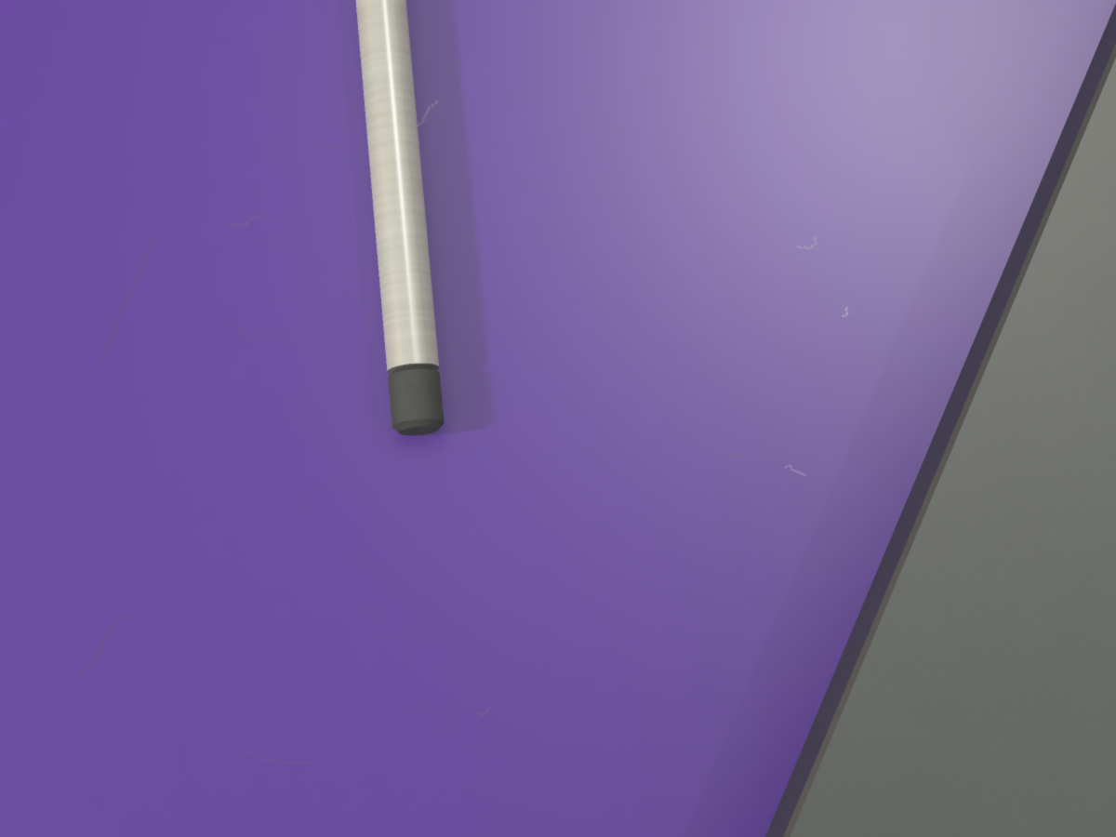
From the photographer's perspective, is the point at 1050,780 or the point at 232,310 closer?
the point at 1050,780

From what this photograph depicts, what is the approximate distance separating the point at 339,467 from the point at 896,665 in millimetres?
96

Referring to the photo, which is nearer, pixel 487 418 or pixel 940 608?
pixel 940 608

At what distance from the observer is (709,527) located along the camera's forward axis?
1.125ft

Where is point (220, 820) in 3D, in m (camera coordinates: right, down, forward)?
(-0.052, 0.062, 0.333)

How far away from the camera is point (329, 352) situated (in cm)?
34.9

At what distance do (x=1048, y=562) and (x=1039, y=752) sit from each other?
0.027 meters

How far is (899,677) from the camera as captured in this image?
0.307m

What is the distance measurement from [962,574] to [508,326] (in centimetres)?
8.6

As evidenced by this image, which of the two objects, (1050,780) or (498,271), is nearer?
(1050,780)

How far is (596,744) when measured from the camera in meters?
0.335

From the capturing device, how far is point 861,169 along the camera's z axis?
0.356 m

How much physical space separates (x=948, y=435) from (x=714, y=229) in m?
0.057

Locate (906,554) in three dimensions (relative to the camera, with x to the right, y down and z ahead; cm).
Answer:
(5.0, 2.0, 31.1)

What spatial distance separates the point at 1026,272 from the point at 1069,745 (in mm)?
70

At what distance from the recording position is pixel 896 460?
1.133 ft

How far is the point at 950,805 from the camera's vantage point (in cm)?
30.3

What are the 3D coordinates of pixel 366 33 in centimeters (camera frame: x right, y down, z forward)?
(-3.1, -6.3, 35.3)

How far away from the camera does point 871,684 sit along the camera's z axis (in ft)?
1.005

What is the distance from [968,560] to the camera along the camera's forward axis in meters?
0.310

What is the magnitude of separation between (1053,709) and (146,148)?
171mm
